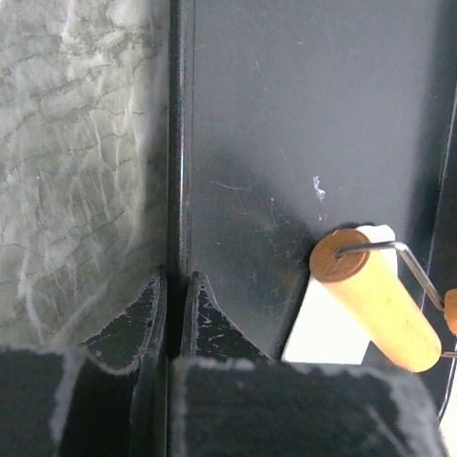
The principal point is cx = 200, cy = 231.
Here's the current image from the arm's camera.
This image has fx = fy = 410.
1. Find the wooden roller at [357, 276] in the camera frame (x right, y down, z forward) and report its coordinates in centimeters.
(7.0, 2.0, 18.2)
